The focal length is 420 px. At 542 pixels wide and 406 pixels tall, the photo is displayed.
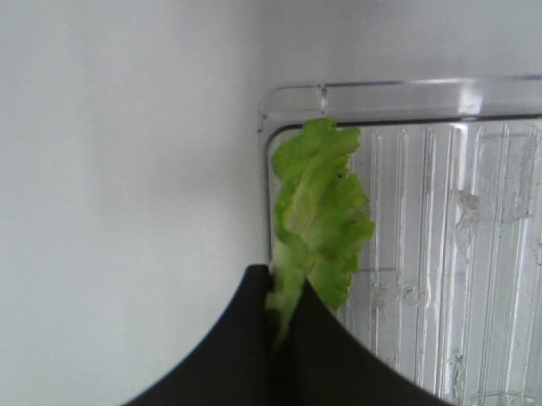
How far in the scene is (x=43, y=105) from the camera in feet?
0.553

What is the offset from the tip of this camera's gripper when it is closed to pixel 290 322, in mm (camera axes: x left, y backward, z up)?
(-4, 34, 3)

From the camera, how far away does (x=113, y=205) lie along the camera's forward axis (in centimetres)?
18.0

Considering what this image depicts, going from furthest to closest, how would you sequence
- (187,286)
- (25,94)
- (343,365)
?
(187,286) > (25,94) > (343,365)

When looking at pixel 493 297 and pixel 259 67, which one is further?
pixel 493 297

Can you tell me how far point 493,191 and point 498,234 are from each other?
0.068 ft

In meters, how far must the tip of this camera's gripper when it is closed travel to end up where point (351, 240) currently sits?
0.071

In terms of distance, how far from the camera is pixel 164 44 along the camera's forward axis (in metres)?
0.166

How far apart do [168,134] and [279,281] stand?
0.305 ft

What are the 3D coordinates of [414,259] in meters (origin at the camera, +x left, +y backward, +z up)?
(-0.066, -0.192, -0.034)

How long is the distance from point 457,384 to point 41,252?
0.673ft

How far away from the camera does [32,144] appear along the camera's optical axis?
0.172 m

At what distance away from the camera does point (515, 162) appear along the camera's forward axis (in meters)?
0.184

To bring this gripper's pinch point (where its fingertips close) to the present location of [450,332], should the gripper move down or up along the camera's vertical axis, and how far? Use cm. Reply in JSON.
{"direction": "down", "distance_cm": 3.9}

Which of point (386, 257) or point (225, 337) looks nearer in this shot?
point (225, 337)

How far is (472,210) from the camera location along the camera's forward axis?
188 millimetres

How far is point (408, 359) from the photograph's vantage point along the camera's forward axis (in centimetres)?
20.3

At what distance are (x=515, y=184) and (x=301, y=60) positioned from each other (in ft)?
0.357

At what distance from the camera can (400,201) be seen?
0.608 ft

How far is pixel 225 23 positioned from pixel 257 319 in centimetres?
12.1

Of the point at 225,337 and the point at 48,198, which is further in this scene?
the point at 48,198

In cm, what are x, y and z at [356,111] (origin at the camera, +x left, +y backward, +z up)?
(-3.6, -17.6, 3.1)

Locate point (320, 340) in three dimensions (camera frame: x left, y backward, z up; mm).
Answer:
(-10, -79, -29)

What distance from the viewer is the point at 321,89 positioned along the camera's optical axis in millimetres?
173

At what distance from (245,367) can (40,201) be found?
0.472ft

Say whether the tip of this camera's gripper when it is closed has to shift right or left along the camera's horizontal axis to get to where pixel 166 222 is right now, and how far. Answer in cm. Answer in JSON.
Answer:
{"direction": "left", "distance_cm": 4.5}

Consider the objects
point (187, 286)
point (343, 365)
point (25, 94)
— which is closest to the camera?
point (343, 365)
